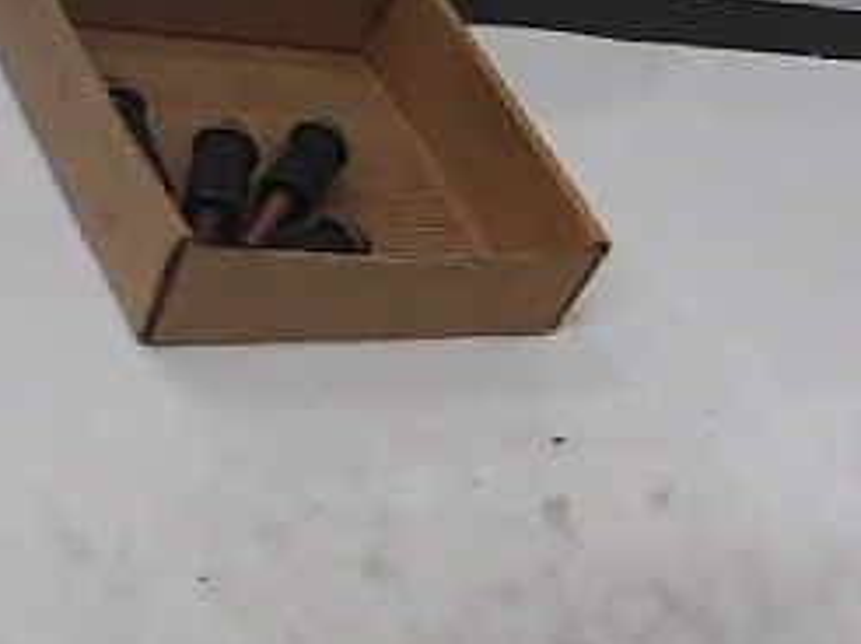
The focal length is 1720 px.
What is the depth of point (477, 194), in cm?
60.5
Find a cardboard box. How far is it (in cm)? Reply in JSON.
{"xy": [267, 33], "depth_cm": 62.0}
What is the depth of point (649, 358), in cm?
59.9
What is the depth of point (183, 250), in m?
0.46
